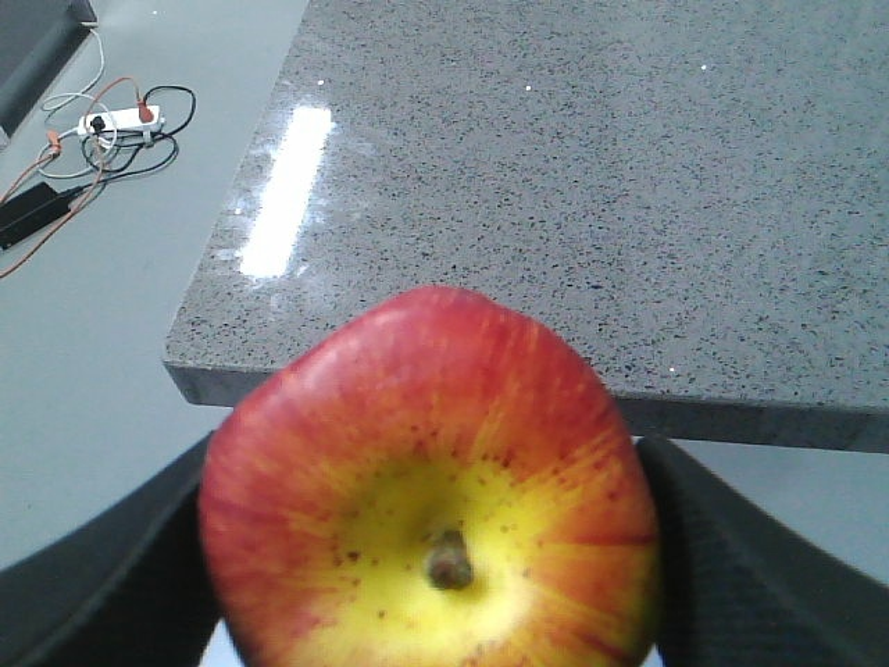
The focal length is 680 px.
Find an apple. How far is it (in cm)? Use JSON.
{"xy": [432, 485], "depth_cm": 9.3}
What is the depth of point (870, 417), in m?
0.32
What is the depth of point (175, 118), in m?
1.93
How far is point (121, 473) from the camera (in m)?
1.26
